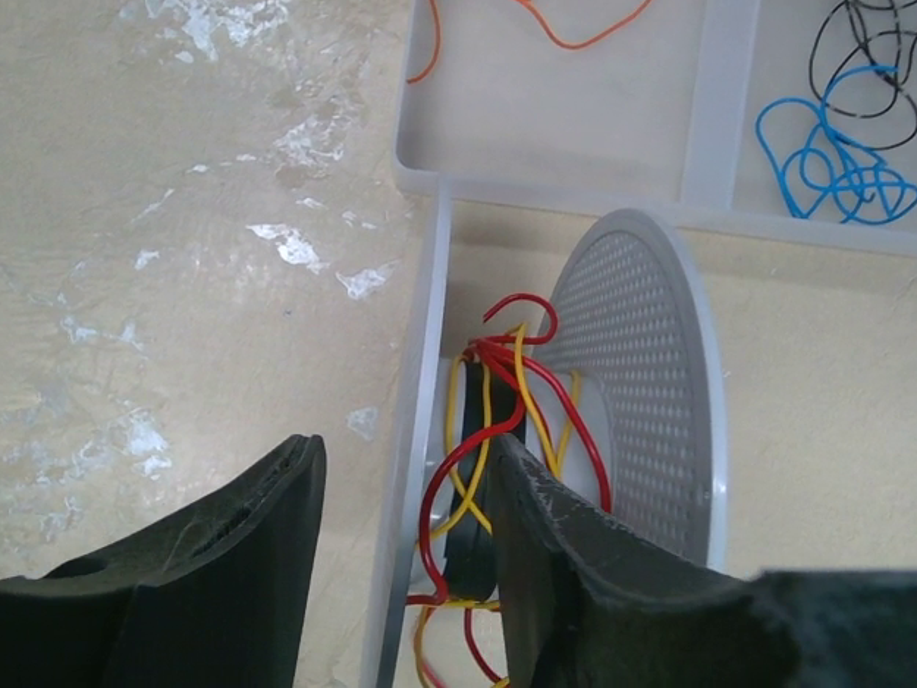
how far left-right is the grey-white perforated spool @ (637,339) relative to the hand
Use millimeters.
Right: 64 mm
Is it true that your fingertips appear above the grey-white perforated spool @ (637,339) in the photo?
No
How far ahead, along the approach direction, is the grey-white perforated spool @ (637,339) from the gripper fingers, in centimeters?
3.8 cm
